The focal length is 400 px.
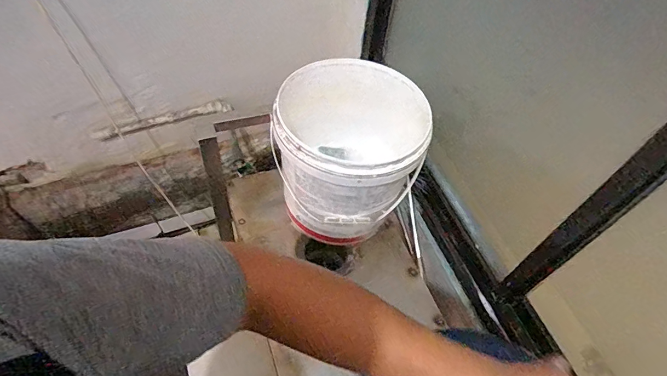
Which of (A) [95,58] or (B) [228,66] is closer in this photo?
(A) [95,58]

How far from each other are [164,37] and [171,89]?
0.14 meters

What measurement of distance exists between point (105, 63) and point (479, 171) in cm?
96.9

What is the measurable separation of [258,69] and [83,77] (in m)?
0.48

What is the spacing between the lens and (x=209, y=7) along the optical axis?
1.07 m

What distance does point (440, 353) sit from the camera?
365 millimetres

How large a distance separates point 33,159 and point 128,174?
0.26 metres

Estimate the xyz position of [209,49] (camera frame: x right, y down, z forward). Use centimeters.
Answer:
(-36.2, -40.5, 116.8)

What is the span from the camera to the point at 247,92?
1.30 m

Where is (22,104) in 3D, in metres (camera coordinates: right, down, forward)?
(-0.810, -0.217, 1.042)

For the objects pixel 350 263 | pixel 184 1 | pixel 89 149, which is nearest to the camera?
pixel 350 263

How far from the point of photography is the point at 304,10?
1.21 metres

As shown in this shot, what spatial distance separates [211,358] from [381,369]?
1.16m

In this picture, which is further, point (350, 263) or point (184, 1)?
point (184, 1)

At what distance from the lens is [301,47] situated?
1288 mm

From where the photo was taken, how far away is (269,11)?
1168 mm

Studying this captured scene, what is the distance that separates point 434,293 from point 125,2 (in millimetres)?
1016

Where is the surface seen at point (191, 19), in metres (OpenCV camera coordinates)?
(-0.388, -0.459, 1.092)

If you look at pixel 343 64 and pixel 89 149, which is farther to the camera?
pixel 89 149

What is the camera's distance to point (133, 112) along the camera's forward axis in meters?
1.16

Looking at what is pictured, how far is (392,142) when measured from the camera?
3.274 feet

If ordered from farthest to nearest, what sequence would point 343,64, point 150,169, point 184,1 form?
point 150,169 > point 184,1 > point 343,64

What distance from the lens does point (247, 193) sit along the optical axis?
101.3 centimetres
